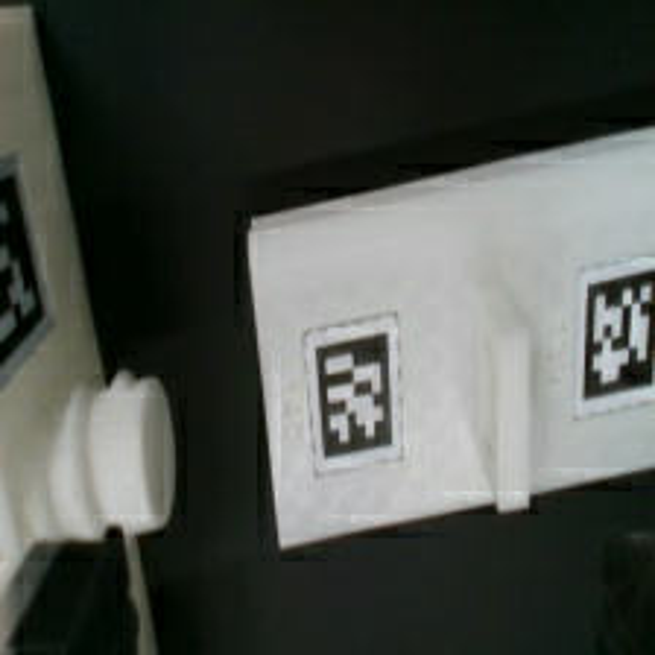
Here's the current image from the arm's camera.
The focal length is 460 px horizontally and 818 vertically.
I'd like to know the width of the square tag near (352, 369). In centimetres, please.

2.5 centimetres

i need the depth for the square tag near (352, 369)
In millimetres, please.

129 millimetres

